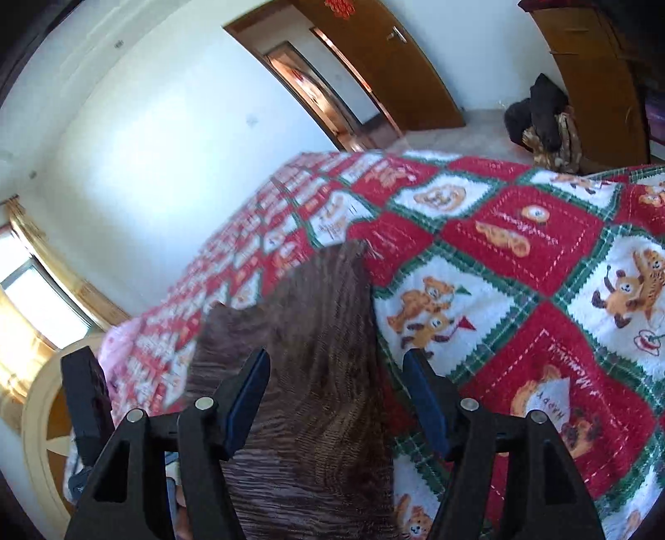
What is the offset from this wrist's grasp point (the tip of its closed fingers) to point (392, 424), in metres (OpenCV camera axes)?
(0.029, 0.035, -0.013)

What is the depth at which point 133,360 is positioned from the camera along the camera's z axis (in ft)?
2.969

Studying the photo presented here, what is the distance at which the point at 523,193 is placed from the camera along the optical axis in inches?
5.83

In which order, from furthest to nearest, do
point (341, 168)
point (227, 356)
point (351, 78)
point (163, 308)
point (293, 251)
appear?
1. point (351, 78)
2. point (163, 308)
3. point (341, 168)
4. point (293, 251)
5. point (227, 356)

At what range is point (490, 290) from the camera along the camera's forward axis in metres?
0.124

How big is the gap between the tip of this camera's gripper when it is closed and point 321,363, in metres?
0.024

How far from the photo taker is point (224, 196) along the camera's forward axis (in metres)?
1.998

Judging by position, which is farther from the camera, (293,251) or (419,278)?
(293,251)

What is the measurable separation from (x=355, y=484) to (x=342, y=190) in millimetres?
368

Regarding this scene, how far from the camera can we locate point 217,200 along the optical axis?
6.530ft

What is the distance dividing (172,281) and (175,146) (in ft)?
4.219

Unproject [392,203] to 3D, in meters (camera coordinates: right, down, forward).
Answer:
(0.058, -0.084, 0.246)

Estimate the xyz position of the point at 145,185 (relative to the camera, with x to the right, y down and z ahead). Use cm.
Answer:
(-171.1, -91.2, 170.7)

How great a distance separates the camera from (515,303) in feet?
0.359

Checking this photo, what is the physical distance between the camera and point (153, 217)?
6.066ft

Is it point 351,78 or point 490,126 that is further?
point 351,78

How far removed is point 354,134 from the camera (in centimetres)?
346.0

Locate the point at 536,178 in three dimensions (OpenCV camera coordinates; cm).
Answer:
(16.6, -8.9, 14.7)

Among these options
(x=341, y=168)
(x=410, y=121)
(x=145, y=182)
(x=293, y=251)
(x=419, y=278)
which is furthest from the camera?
(x=410, y=121)

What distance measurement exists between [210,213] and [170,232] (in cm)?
43.0

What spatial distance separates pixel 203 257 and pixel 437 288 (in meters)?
1.092

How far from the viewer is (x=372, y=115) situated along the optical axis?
11.090 feet

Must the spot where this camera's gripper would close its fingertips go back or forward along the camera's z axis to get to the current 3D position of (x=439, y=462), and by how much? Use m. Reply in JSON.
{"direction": "back", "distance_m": 0.040}

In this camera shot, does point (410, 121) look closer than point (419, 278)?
No

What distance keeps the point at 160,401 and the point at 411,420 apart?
459mm

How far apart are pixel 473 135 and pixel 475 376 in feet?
6.455

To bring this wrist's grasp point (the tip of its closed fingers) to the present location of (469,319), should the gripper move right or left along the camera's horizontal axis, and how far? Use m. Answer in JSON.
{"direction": "right", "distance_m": 0.072}
